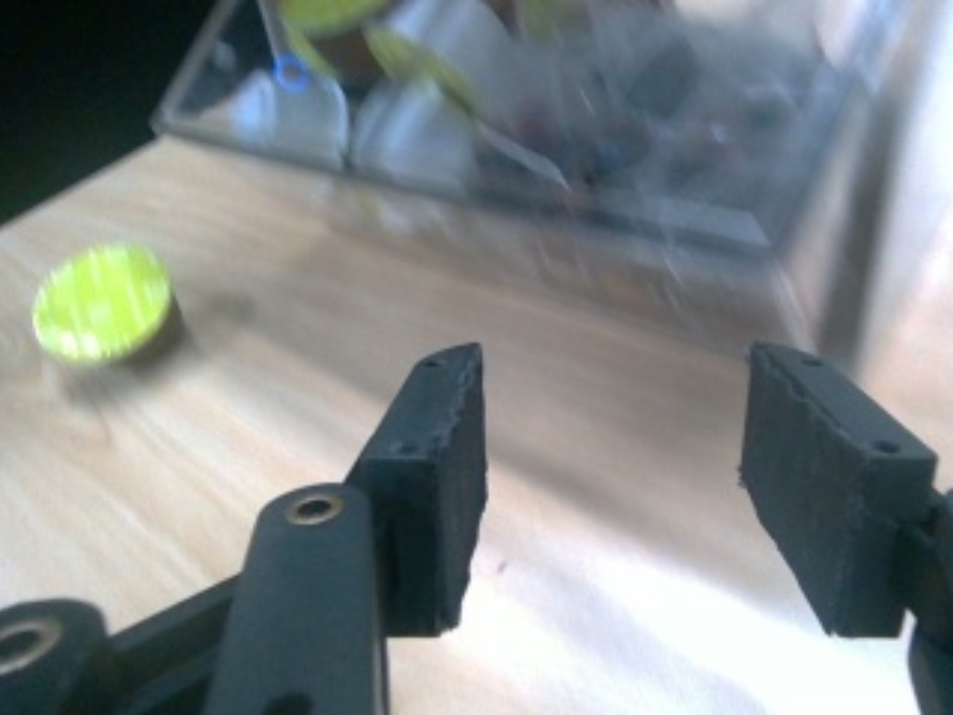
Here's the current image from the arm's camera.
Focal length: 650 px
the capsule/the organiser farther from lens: the capsule
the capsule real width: 5.4 centimetres
